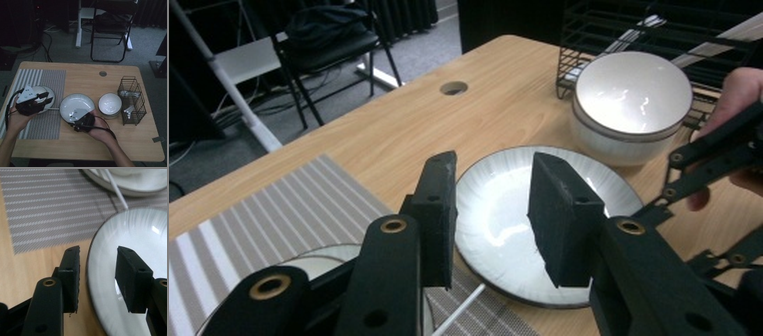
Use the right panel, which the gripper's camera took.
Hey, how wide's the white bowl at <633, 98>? About 115 millimetres.
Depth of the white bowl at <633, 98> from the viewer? About 322 millimetres.
